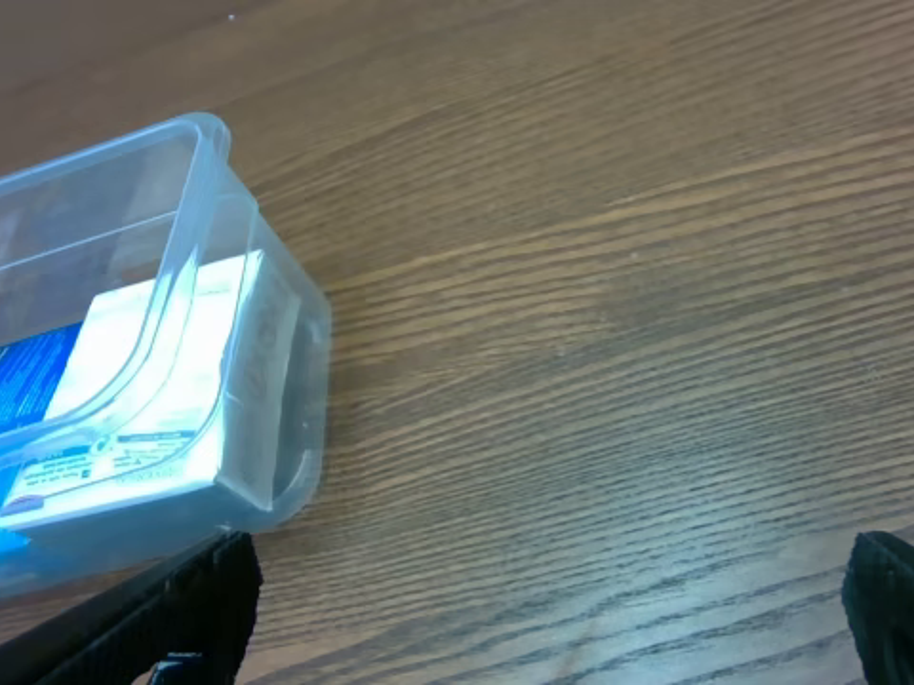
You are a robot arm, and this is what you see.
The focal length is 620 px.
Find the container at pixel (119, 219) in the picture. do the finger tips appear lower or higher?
lower
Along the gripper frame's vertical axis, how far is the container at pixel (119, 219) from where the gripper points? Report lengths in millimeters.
up: 11 mm
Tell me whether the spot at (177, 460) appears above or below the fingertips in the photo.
above
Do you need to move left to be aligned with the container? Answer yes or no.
yes
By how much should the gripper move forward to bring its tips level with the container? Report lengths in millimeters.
180 mm
